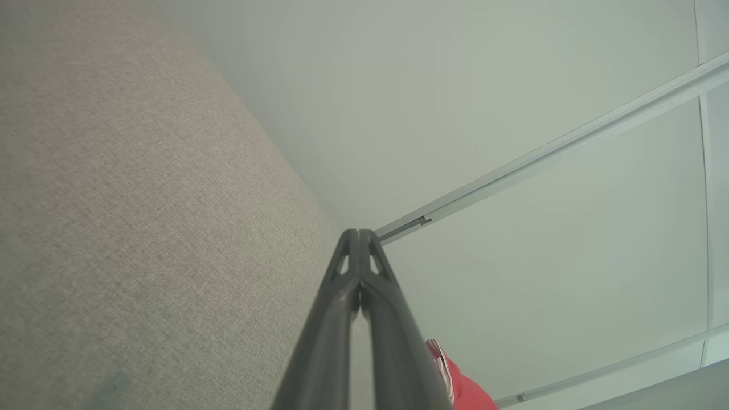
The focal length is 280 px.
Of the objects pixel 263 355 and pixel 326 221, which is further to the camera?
pixel 326 221

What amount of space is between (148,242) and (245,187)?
4.43 inches

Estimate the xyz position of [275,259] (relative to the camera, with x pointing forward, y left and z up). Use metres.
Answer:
(0.265, 0.084, -0.057)

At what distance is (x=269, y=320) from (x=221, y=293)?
48mm

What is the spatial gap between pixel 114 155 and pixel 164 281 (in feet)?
0.293

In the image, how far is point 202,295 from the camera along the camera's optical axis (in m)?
0.187

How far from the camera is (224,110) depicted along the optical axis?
12.30 inches

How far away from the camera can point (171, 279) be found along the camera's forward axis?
174 mm

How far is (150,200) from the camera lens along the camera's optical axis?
185 mm

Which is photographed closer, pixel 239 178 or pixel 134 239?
pixel 134 239

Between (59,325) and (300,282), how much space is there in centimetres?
18.1

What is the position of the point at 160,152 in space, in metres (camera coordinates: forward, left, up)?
(0.210, 0.155, 0.035)

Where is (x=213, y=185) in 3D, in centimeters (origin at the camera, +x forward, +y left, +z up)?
(24.1, 13.0, 1.2)

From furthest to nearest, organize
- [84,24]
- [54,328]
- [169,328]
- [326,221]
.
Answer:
[326,221]
[84,24]
[169,328]
[54,328]

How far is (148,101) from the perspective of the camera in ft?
0.728

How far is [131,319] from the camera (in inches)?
5.78

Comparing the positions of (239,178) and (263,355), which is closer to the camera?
(263,355)

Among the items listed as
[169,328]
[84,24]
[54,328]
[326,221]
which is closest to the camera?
[54,328]

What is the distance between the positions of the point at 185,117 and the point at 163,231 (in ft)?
0.396

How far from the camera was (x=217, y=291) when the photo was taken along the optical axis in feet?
0.649

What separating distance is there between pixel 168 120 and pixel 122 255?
0.127 metres

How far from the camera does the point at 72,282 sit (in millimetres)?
132

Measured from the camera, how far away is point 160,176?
0.660 ft
